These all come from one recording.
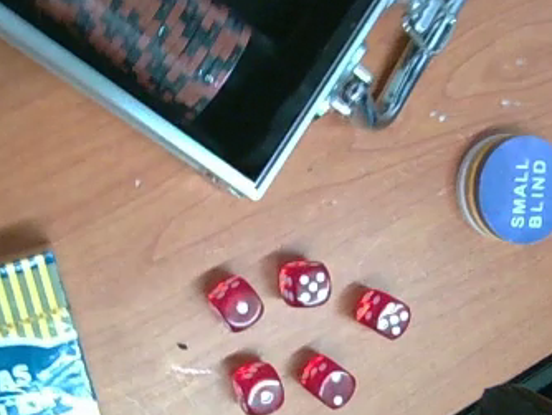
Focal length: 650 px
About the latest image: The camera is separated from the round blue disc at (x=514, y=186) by 295 millimeters.
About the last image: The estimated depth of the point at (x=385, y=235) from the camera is 286 millimeters.
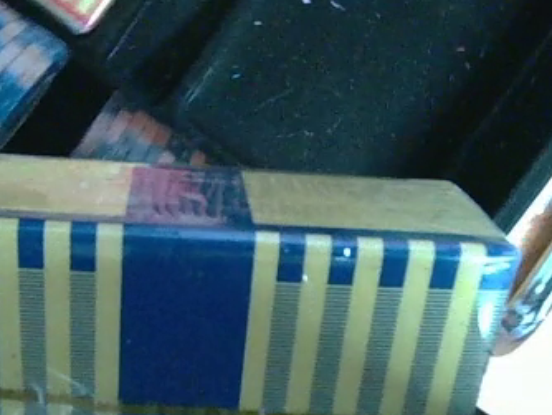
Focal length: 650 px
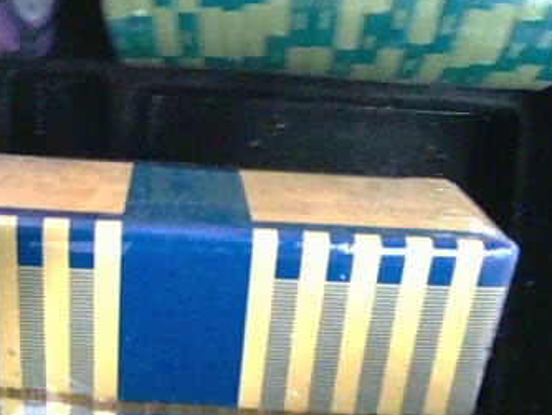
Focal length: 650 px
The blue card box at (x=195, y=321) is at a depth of 66 millimeters.
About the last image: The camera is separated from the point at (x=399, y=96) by 116 millimeters.
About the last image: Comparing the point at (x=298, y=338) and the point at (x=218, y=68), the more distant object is the point at (x=218, y=68).
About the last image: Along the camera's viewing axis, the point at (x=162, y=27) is 95 millimeters out.
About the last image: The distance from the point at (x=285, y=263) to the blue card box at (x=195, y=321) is 11 millimeters.
